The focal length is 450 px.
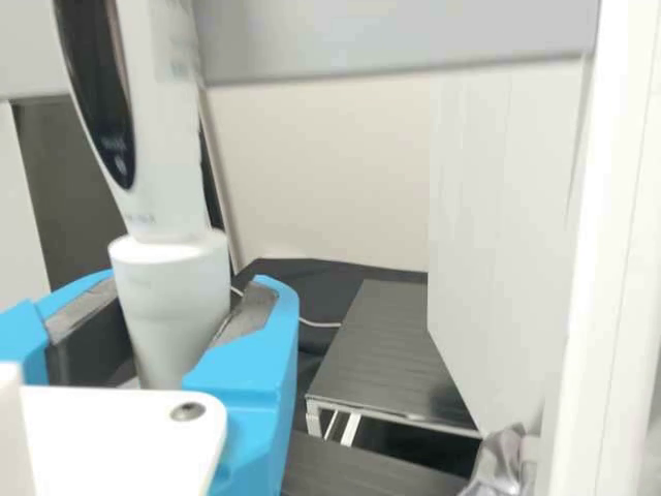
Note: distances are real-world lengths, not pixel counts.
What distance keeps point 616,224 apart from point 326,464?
36.6 cm

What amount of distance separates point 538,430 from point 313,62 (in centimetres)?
23.6

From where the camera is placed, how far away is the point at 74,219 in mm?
1053

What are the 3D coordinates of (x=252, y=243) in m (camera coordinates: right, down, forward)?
(-0.235, -0.013, 1.285)

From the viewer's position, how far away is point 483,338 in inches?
13.02

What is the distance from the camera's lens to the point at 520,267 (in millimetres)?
263

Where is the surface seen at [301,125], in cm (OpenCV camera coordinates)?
(-8.0, -29.3, 107.8)

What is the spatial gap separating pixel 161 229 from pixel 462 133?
0.916 ft

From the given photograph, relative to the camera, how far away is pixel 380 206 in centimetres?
106.8

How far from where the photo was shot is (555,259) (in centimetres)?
22.5

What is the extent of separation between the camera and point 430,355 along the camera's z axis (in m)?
0.524

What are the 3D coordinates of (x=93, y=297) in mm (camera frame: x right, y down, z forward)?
(-59, 12, 111)

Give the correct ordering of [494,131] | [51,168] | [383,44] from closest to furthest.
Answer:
[383,44]
[494,131]
[51,168]

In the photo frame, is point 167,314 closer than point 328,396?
Yes

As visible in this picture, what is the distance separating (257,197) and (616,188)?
114.8 cm

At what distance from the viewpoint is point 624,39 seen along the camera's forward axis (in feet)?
0.334

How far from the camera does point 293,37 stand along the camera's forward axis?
0.135m

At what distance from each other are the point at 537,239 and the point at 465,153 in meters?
0.113

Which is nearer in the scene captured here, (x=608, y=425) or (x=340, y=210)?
(x=608, y=425)

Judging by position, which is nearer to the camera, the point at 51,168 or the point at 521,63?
the point at 521,63

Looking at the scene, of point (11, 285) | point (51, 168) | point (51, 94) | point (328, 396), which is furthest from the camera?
point (51, 168)

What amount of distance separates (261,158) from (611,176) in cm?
110.5

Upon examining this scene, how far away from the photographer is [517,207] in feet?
0.848
